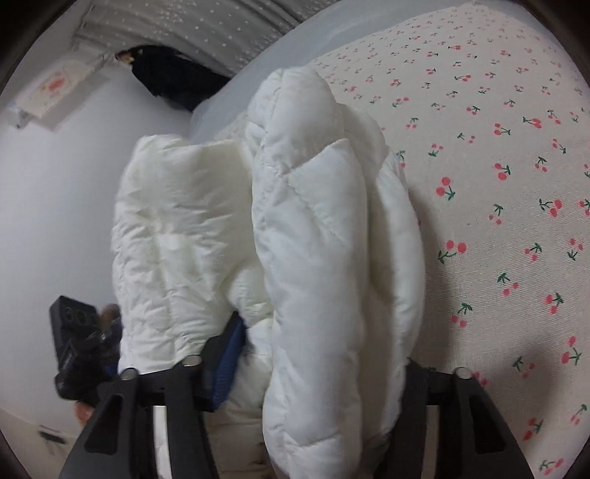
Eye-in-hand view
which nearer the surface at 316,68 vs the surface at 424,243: surface at 424,243
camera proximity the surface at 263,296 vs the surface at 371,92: surface at 263,296
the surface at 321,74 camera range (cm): 27.6
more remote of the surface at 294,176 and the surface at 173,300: surface at 173,300
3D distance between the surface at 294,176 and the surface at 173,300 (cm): 7.8
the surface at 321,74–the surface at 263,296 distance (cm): 36.8
